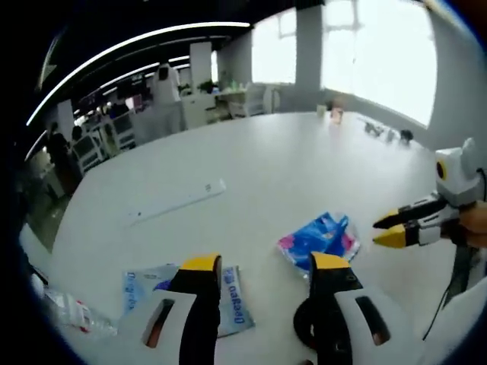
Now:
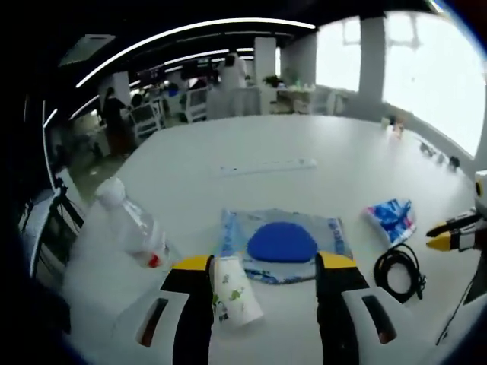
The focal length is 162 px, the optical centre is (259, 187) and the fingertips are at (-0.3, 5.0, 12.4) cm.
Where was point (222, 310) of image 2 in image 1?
out of view
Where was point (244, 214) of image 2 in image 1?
[141, 273]
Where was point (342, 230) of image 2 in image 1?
[240, 283]
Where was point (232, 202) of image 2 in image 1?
[133, 259]
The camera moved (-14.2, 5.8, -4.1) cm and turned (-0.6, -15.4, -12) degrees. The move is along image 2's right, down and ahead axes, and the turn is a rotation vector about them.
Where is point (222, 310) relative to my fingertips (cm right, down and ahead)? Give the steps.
In image 1: out of view, so can't triangulate
Depth ≈ 13.2 cm
Right of the camera ≈ -3.9 cm
Down from the camera ≈ 13.1 cm
From the fingertips = (right, down, depth) - fingertips = (-3.9, 13.1, 13.2) - (-0.3, 5.0, 12.4) = (-3.6, 8.1, 0.8) cm
Between the fingers? no
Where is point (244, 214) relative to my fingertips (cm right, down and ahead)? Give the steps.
In image 1: (141, 273)
Lens distortion: too large to triangulate
Depth ≈ 28.6 cm
Right of the camera = (x - centre x) * depth / focal length = (244 - 259) * 28.6 / 162 = -2.6 cm
Down from the camera = (y - centre y) * depth / focal length = (214 - 187) * 28.6 / 162 = 4.8 cm
From the fingertips = (right, down, depth) - fingertips = (-2.6, 4.8, 28.6) - (-0.3, 5.0, 12.4) = (-2.3, -0.2, 16.2) cm
Between the fingers? no
